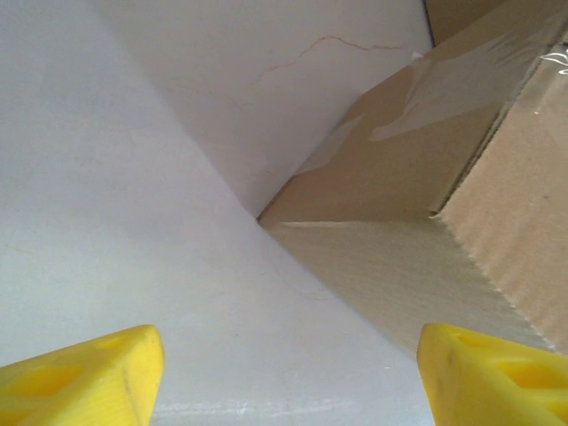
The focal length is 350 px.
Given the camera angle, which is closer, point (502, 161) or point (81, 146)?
point (502, 161)

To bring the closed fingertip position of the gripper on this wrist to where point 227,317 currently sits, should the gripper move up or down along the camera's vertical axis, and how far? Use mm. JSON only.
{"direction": "down", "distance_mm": 33}

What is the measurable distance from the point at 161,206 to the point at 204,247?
0.037 m

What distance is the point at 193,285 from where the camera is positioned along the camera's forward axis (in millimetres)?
220

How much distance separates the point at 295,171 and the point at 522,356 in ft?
0.621

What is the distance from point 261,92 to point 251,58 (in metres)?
0.024

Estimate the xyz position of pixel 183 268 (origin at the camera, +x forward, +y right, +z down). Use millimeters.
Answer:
(219, -63, 35)

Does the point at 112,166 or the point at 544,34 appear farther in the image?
the point at 112,166

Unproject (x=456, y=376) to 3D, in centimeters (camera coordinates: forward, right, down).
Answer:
(7.5, 3.7, 3.6)

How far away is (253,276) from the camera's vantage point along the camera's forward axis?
0.766ft

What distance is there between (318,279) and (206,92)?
147 mm

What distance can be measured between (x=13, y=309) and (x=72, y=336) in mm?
33

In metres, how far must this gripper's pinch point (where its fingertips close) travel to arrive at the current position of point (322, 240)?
0.079

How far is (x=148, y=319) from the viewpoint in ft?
0.690

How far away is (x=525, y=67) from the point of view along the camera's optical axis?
10.3cm

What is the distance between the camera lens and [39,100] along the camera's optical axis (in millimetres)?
196

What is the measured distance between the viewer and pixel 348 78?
0.264 meters

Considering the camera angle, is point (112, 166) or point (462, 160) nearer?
point (462, 160)

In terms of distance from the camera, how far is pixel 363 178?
0.474 ft

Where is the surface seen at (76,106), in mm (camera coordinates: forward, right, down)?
(202, -121, -62)

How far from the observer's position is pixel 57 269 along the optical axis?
0.195 meters

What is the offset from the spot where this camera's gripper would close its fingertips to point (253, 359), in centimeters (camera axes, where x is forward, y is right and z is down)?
(13.8, -2.2, 6.3)

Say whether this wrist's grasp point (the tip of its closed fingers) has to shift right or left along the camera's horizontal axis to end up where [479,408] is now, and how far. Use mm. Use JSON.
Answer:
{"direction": "right", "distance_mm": 36}

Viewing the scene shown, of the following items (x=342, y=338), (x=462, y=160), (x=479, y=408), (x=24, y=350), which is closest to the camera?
(x=479, y=408)

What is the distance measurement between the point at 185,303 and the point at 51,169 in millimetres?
110

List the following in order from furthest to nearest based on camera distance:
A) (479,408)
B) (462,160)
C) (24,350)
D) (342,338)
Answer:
(342,338) → (24,350) → (462,160) → (479,408)

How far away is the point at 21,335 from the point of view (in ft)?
0.618
